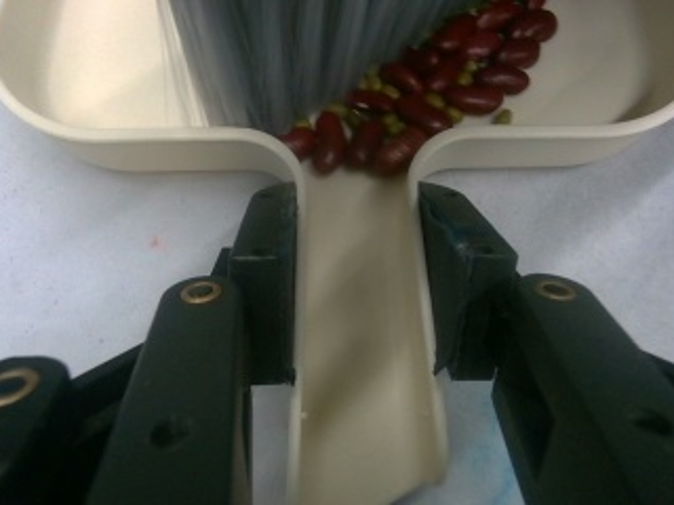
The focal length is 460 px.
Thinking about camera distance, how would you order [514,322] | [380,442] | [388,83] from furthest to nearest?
[388,83] > [380,442] > [514,322]

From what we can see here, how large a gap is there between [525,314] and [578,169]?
0.250ft

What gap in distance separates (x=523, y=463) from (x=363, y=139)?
2.91 inches

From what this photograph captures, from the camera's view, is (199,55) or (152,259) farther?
(152,259)

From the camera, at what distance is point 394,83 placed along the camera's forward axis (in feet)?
0.367

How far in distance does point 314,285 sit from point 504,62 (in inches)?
3.00

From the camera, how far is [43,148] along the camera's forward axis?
0.413 ft

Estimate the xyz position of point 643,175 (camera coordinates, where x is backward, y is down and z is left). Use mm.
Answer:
(-122, -20, -82)

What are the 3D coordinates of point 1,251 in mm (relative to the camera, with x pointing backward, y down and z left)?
(-117, 0, 87)

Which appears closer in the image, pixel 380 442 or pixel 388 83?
pixel 380 442

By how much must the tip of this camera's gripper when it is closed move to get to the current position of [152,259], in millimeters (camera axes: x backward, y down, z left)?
(-8, 6, 50)

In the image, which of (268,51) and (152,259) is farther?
(152,259)

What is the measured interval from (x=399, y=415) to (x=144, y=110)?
0.096 meters

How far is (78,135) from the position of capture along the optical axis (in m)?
0.091

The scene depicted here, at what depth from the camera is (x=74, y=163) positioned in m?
0.124

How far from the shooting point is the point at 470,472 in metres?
0.097

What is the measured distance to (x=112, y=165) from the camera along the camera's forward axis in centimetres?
10.4

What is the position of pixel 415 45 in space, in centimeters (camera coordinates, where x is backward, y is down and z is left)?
(-11.6, -5.3, -2.0)

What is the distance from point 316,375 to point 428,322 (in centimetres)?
2.6

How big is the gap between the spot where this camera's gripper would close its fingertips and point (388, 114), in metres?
0.030

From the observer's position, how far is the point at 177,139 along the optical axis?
9.2 centimetres

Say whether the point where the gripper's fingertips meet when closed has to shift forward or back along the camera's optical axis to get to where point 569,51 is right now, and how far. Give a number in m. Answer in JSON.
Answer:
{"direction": "forward", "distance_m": 0.018}

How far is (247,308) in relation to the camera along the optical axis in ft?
0.231

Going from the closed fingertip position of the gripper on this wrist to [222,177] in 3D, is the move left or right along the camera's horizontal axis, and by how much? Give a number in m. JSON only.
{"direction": "left", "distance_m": 0.034}

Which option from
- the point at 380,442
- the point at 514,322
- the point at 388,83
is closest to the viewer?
the point at 514,322

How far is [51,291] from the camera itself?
11.3 cm

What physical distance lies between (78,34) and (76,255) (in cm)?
6.0
